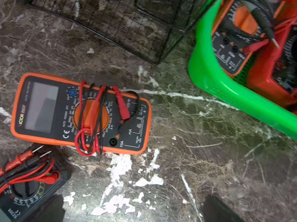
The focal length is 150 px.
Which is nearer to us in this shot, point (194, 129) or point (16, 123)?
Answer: point (16, 123)
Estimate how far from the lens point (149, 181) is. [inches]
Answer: roughly 9.3 inches
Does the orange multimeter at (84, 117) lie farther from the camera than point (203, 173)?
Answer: no
